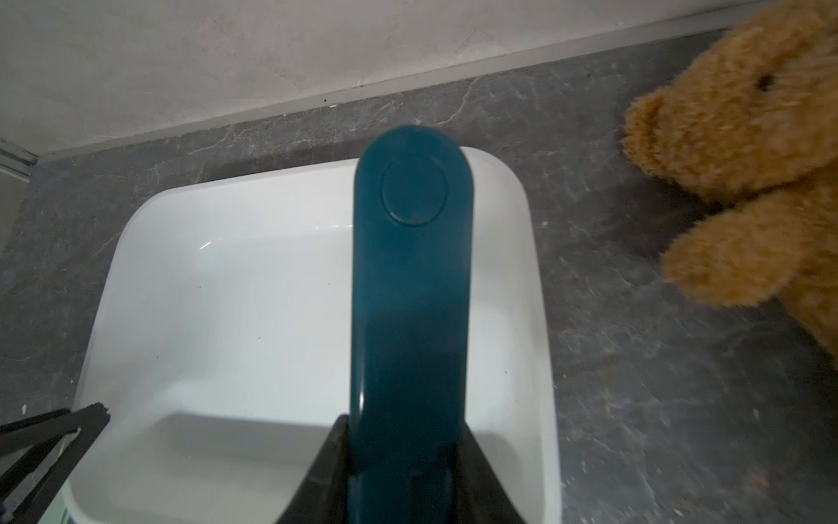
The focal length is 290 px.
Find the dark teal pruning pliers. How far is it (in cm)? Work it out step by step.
Location: (410, 271)
Opposite edges: (351, 323), (467, 326)
Span in pixels = √((467 - 351)² + (326 - 323)²) = 116 px
True span ≈ 3.0 cm
Depth = focal length · true span / span in pixels = 290 · 3.0 / 116 = 7.5 cm
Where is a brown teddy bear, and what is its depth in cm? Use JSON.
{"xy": [749, 159], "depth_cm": 17.7}
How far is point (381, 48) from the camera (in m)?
0.31
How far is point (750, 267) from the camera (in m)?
0.15
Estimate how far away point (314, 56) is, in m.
0.33
